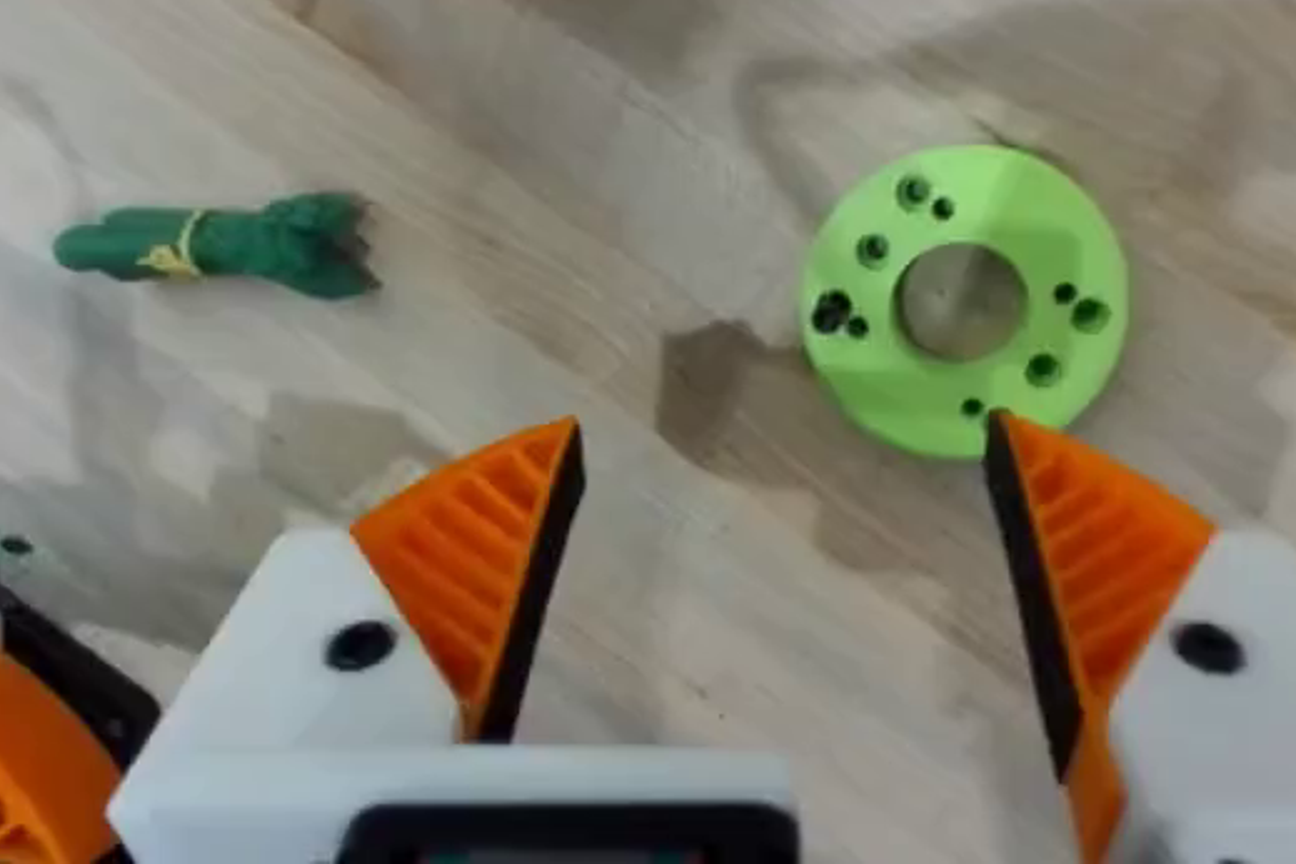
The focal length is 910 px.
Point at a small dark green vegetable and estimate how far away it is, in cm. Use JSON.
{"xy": [213, 240], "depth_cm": 29.8}
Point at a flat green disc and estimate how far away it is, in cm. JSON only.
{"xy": [962, 298], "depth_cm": 27.1}
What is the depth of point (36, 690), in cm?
19.4
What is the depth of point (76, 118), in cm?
32.2
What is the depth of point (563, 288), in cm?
29.9
